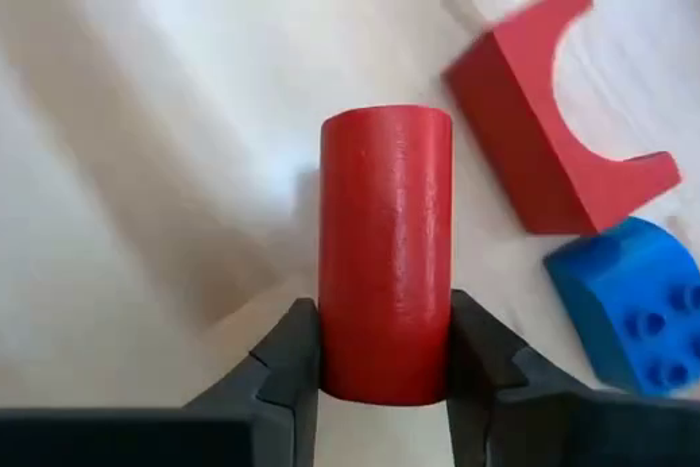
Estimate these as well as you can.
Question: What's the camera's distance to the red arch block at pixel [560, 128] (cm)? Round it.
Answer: about 11 centimetres

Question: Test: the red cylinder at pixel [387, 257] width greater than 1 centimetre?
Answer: yep

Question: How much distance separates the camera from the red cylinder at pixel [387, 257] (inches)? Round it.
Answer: about 3 inches

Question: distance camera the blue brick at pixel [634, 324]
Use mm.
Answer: about 121 millimetres

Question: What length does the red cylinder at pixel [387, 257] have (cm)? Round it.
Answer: about 6 centimetres

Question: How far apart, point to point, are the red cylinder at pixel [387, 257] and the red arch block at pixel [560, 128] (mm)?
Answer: about 62 millimetres

